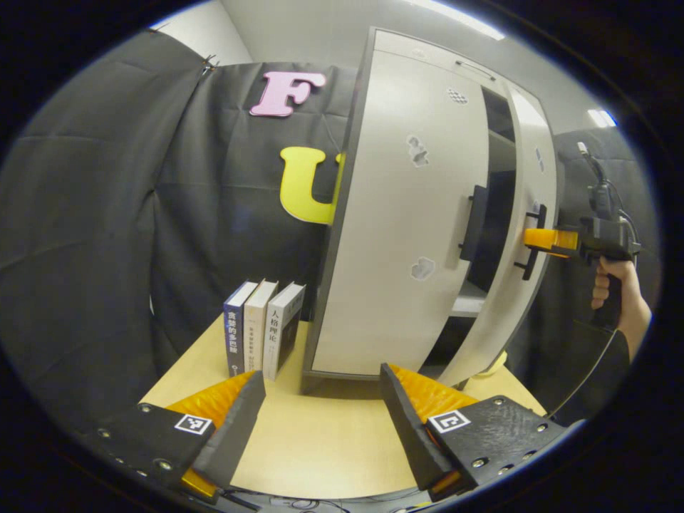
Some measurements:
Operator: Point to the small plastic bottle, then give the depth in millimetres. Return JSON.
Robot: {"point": null, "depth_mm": null}
Operator: How far does the camera sit from the shoe cabinet at column 406, row 235 in millimetres? No need to be exact. Return JSON.
Robot: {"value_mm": 401}
